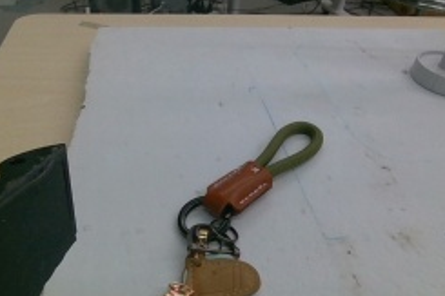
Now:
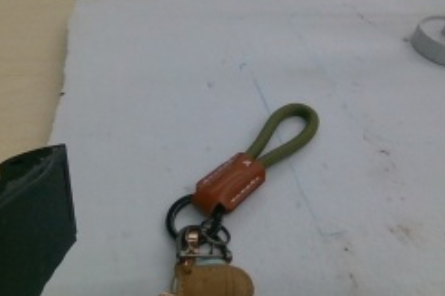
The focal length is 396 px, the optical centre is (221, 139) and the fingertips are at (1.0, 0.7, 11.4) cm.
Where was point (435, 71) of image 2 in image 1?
[432, 100]
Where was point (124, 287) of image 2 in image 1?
[136, 277]
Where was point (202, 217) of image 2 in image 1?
[212, 217]
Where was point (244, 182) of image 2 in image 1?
[252, 186]
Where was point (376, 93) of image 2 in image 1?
[377, 116]
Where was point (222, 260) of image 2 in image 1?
[230, 255]
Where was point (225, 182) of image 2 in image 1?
[234, 186]
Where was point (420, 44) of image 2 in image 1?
[418, 75]
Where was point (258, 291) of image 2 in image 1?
[265, 286]
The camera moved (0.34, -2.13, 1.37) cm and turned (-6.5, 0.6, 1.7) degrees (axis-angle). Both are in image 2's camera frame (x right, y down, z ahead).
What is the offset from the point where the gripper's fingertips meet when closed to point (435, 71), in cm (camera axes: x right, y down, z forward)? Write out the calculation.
Match in image 1: (432, 100)
Lens distortion: small
With the camera's turn undone = (432, 100) rotated by (6.5, -0.6, -1.7) degrees = (429, 48)
Shift in y = 48 − 71 = -23 px
Pixels from centre = 48 − 139 = -91 px
Depth = (focal length × move down − pixels from centre × move ahead) ÷ shift = (396 × (-2.13) − (-91) × 1.37) ÷ (-23) = (-843.48 − (-124.67)) ÷ (-23) = -718.81 ÷ (-23) = 31.3 cm
Right of the camera = (x − centre x) × depth ÷ focal length = (435 − 221) × 31.3 ÷ 396 = 16.9 cm
Down from the camera = (y − centre y) × depth ÷ focal length = (71 − 139) × 31.3 ÷ 396 = -5.4 cm
Offset = (right, down, depth) − fingertips = (16.9, -5.4, 31.3) − (1.0, 0.7, 11.4) = (15.9, -6.1, 19.9) cm
Between the fingers? no
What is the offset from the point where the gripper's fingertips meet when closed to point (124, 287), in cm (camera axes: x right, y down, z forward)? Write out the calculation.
Match in image 1: (136, 277)
Lens distortion: small
With the camera's turn undone = (136, 277) rotated by (6.5, -0.6, -1.7) degrees = (138, 231)
Shift in y = 231 − 287 = -56 px
Pixels from centre = 231 − 139 = 92 px
Depth = (focal length × move down − pixels from centre × move ahead) ÷ shift = (396 × (-2.13) − 92 × 1.37) ÷ (-56) = (-843.48 − 126.04) ÷ (-56) = -969.52 ÷ (-56) = 17.3 cm
Right of the camera = (x − centre x) × depth ÷ focal length = (124 − 221) × 17.3 ÷ 396 = -4.2 cm
Down from the camera = (y − centre y) × depth ÷ focal length = (287 − 139) × 17.3 ÷ 396 = 6.5 cm
Offset = (right, down, depth) − fingertips = (-4.2, 6.5, 17.3) − (1.0, 0.7, 11.4) = (-5.2, 5.8, 5.9) cm
Between the fingers? no
